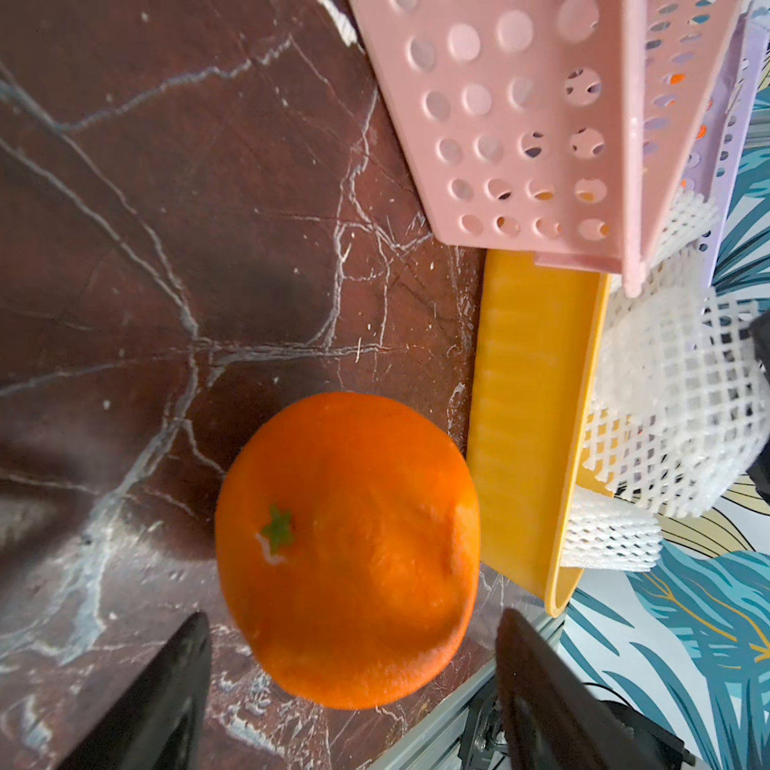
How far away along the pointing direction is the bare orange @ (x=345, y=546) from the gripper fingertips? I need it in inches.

Something like 0.2 inches.

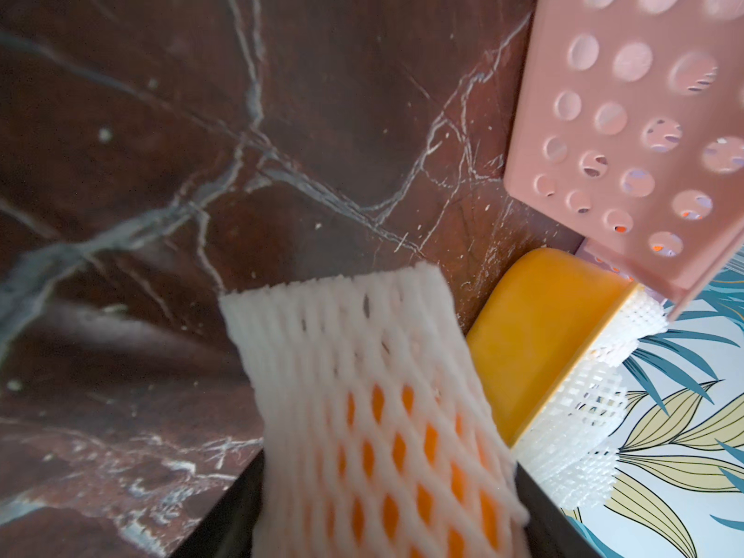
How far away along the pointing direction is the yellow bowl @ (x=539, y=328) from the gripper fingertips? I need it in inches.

Something like 3.6 inches.

